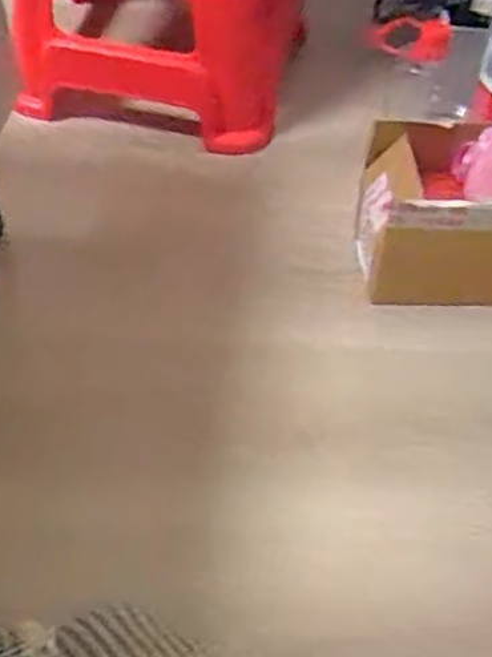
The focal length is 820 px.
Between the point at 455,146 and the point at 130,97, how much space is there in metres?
0.381

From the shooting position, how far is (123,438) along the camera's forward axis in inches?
29.11

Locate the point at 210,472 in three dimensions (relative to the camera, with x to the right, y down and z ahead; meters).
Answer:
(-0.030, 0.123, 0.695)

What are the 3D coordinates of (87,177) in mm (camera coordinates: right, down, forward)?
(-180, -171, 954)

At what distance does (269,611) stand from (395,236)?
1.132 feet

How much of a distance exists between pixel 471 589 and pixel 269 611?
0.524ft

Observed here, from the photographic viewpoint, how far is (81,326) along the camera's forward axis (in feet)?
2.765

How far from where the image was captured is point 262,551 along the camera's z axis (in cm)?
65.2

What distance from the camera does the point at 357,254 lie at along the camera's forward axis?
2.738 feet

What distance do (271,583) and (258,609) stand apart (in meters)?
0.023

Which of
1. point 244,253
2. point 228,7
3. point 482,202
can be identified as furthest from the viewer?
point 228,7

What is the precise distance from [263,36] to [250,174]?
0.247m

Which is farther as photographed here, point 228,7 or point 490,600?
point 228,7

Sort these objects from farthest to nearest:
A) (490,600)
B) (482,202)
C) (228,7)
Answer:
(228,7), (482,202), (490,600)

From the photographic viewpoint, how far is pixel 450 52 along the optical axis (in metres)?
0.877

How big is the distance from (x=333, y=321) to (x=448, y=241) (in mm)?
134

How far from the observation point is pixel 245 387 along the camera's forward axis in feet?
2.481

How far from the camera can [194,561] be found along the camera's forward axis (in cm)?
65.1

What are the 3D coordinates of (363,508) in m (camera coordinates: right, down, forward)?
(0.096, 0.147, 0.659)

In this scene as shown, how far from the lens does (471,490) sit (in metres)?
0.665

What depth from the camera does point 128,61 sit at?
2.994 ft

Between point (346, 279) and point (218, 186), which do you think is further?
point (218, 186)

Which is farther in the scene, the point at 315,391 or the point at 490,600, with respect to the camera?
the point at 315,391
